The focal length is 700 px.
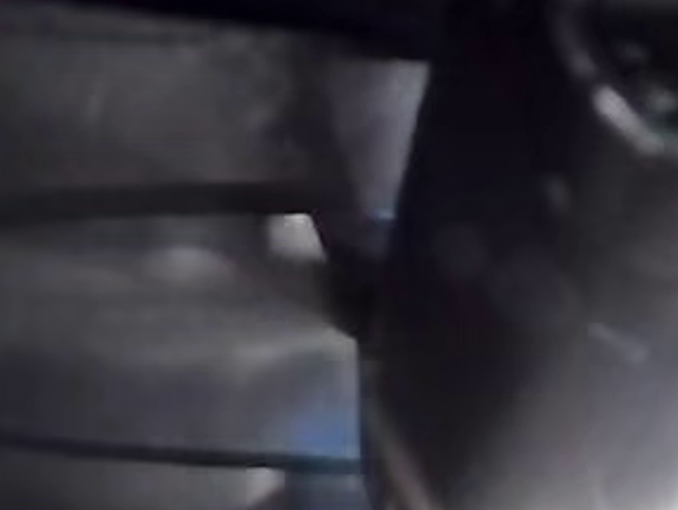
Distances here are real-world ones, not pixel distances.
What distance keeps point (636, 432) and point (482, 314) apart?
0.046ft

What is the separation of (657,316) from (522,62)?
18mm

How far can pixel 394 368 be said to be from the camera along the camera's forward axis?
6.5cm

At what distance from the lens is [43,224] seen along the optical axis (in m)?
0.078

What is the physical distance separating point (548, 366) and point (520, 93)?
19mm

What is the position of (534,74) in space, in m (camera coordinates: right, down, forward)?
(0.012, -0.011, 0.046)

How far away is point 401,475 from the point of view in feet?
0.226

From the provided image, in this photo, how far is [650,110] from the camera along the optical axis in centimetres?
4.3

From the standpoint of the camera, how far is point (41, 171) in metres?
0.074

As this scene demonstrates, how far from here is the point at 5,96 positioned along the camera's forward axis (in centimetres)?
6.9

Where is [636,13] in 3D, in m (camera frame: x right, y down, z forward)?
(0.018, -0.015, 0.045)

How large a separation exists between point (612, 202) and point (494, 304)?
0.040ft

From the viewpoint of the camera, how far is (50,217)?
78 mm

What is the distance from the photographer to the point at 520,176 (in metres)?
0.049

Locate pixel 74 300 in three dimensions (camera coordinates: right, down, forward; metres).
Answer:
(-0.032, 0.006, 0.085)

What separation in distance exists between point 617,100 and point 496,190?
0.010 metres

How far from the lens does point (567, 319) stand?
0.169 ft
